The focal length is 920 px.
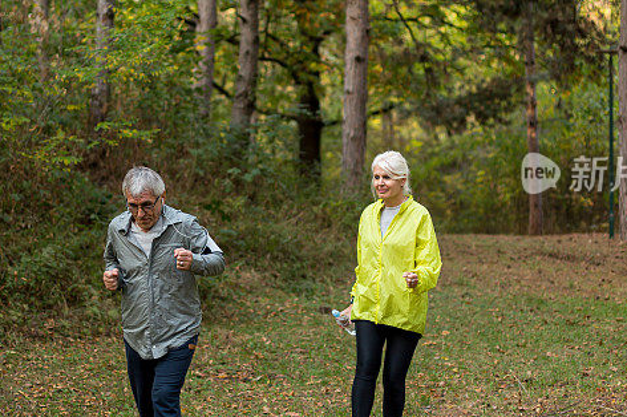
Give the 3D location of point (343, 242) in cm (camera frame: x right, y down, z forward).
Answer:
(48, 55, 1509)

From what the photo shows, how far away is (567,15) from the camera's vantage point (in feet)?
60.6

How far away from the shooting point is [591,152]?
29.6 meters

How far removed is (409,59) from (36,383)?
14354 millimetres

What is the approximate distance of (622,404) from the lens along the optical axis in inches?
281

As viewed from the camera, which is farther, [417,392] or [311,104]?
[311,104]

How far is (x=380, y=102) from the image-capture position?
86.7ft

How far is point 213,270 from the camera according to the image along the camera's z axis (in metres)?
5.11

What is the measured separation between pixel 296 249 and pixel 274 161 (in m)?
2.99

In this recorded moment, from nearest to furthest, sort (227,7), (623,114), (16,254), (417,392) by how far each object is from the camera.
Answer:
(417,392)
(16,254)
(623,114)
(227,7)

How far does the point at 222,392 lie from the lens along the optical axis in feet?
26.1

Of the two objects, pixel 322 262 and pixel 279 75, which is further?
pixel 279 75

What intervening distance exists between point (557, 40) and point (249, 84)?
6.20 m

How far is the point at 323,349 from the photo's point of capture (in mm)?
9712

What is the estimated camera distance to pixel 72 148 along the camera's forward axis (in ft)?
40.5

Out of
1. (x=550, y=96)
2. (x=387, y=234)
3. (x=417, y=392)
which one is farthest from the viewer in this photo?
(x=550, y=96)

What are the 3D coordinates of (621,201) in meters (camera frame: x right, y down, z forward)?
(5.92, -0.15, 18.03)

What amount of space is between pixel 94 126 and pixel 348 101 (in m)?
5.74

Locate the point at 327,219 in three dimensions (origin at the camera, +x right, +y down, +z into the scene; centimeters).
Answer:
(24, 19, 1594)

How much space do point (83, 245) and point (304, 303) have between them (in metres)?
2.99

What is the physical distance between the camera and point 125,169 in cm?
1345

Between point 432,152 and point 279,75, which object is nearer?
point 279,75

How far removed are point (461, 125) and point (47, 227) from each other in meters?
15.2
